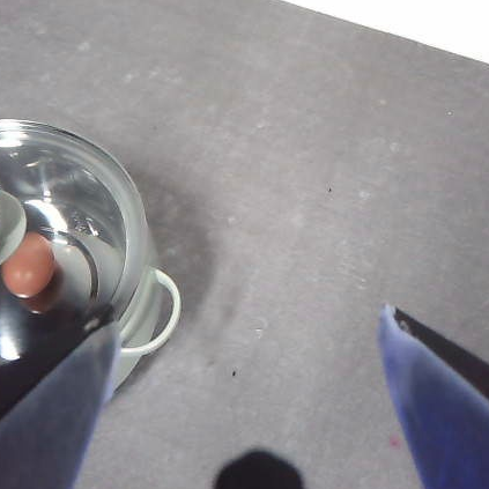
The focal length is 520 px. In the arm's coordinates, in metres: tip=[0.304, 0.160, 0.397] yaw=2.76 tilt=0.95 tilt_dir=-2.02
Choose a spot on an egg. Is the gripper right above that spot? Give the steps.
Egg: pixel (27, 271)
Spot straight below the gripper: (200, 484)
Error right in the image ≈ -0.140 m
Error up in the image ≈ 0.124 m
Image right, in the arm's axes = (cos(yaw), sin(yaw)) = (cos(2.76), sin(2.76)) = (-0.928, 0.372)
Image up, in the arm's axes = (-sin(yaw), cos(yaw)) = (-0.372, -0.928)
Move = error right × image right + error up × image up = -0.140 × (-0.928, 0.372) + 0.124 × (-0.372, -0.928) = (0.084, -0.167) m
Goal = tip + move = (0.304, 0.160) + (0.084, -0.167) = (0.388, -0.007) m
Distance to move = √(0.084² + (-0.167)²) = 0.187 m
Lined up (within 0.02 m)? 0.187 ≥ 0.02, so no
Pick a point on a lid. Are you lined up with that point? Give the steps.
Lid: pixel (24, 184)
Spot straight below the gripper: (200, 484)
Error right in the image ≈ -0.170 m
Error up in the image ≈ 0.217 m
Image right, in the arm's axes = (cos(yaw), sin(yaw)) = (cos(2.76), sin(2.76)) = (-0.928, 0.372)
Image up, in the arm's axes = (-sin(yaw), cos(yaw)) = (-0.372, -0.928)
Move = error right × image right + error up × image up = -0.170 × (-0.928, 0.372) + 0.217 × (-0.372, -0.928) = (0.077, -0.265) m
Goal = tip + move = (0.304, 0.160) + (0.077, -0.265) = (0.381, -0.105) m
Distance to move = √(0.077² + (-0.265)²) = 0.276 m
Lined up (within 0.02 m)? 0.276 ≥ 0.02, so no
